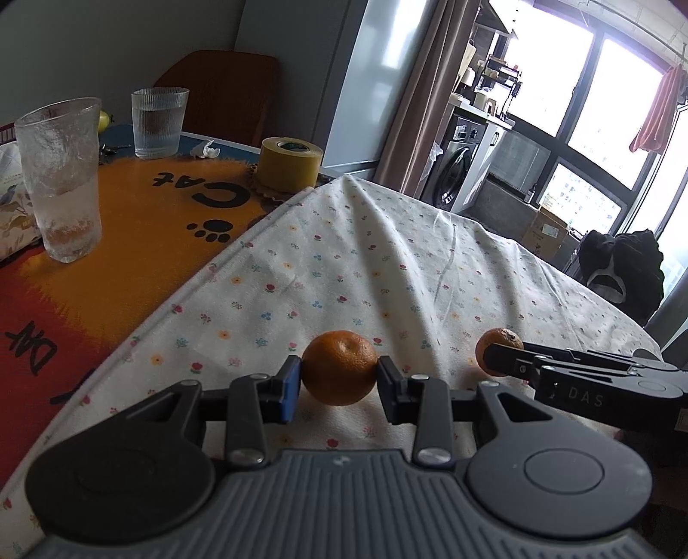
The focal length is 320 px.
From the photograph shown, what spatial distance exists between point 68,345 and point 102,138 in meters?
0.44

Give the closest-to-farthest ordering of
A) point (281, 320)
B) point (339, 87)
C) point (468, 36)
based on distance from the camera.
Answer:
point (281, 320)
point (339, 87)
point (468, 36)

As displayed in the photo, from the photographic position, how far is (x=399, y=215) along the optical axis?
0.40m

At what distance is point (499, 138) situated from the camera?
6.888 feet

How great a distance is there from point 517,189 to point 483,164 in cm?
56.7

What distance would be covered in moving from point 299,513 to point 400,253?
0.28m

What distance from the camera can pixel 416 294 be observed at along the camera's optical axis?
26.4cm

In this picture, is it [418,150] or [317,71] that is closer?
[317,71]

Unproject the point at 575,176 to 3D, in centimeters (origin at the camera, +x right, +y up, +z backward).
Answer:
(197.3, 93.5, -203.6)

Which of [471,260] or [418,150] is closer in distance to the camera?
[471,260]

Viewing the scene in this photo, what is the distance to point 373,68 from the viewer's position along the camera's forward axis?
76.7cm

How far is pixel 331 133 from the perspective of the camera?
0.83 meters

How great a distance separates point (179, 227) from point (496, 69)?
2.88m

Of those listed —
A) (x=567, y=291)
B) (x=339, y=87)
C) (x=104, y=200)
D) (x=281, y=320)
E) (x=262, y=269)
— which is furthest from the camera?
(x=339, y=87)

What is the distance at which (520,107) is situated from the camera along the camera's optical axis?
83.14 inches

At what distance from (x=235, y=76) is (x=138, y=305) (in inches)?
34.85

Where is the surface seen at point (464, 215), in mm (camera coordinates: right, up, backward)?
(1034, 598, -2493)

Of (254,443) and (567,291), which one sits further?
(567,291)

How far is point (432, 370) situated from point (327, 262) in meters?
0.13

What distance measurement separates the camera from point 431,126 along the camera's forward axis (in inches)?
43.26

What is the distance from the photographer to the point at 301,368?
0.497ft

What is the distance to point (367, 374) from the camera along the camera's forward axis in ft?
0.48

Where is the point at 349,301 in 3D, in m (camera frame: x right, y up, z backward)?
(0.007, -0.011, -0.250)
